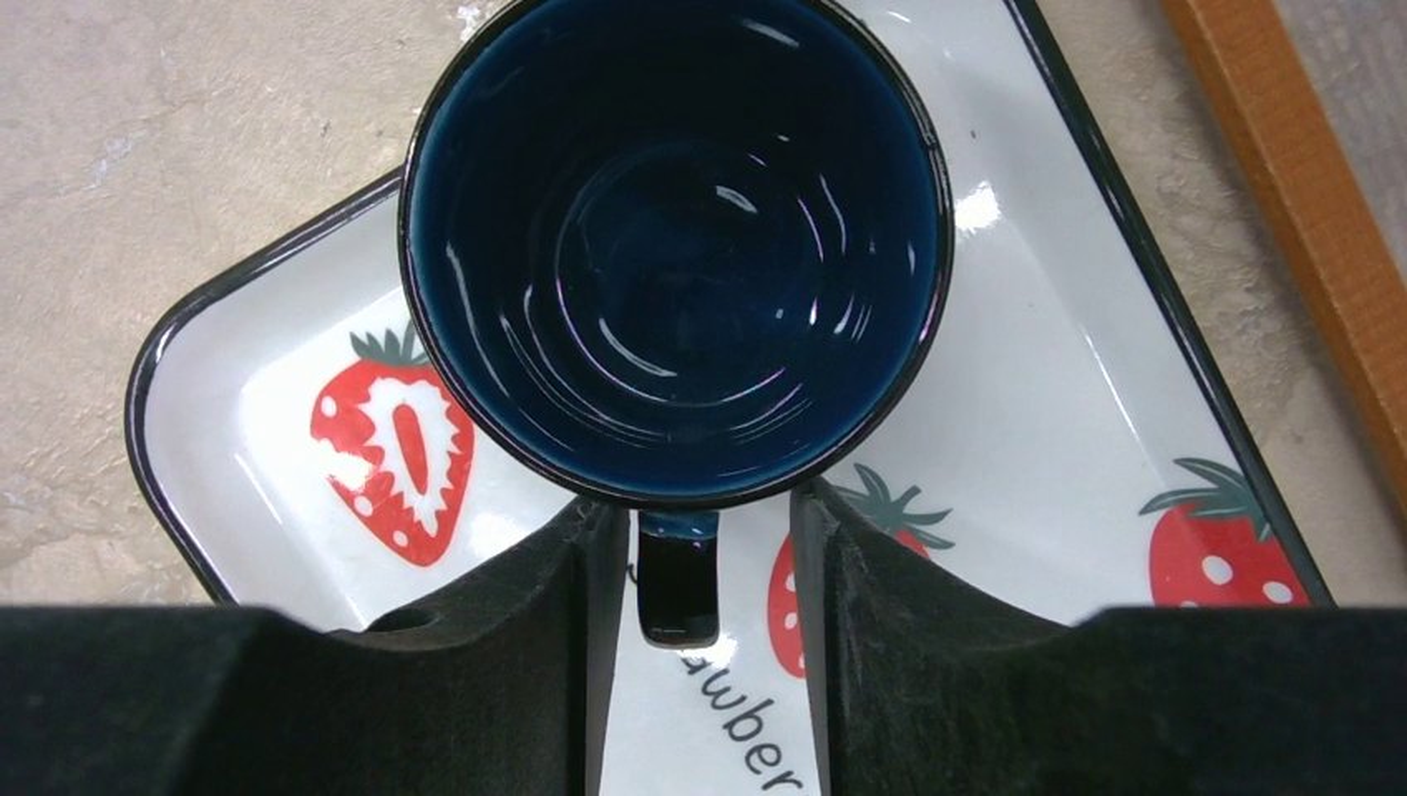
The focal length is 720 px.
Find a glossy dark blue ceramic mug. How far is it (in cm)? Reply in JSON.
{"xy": [676, 203], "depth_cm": 15.8}
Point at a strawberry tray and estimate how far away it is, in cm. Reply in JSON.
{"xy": [1057, 468], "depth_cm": 20.5}
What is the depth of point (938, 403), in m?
0.203
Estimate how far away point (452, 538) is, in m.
0.206
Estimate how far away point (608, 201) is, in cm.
15.2
